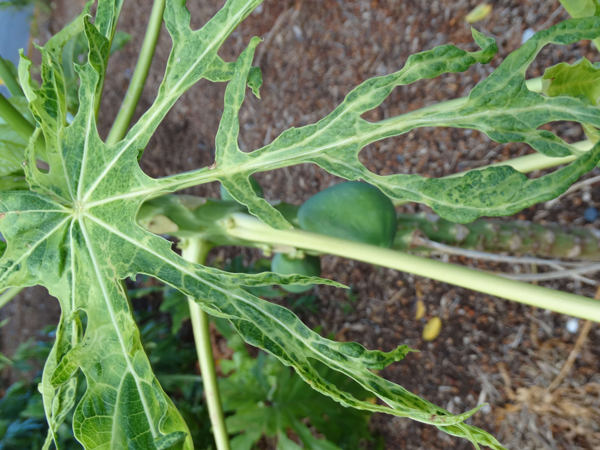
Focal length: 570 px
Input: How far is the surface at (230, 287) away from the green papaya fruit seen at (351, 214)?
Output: 0.197 meters.
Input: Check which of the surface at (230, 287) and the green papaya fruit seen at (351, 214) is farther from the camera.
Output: The green papaya fruit seen at (351, 214).
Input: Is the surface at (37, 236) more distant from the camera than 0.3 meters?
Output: Yes.
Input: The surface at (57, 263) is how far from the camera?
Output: 0.547 meters.
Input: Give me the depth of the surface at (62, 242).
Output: 0.551 meters.
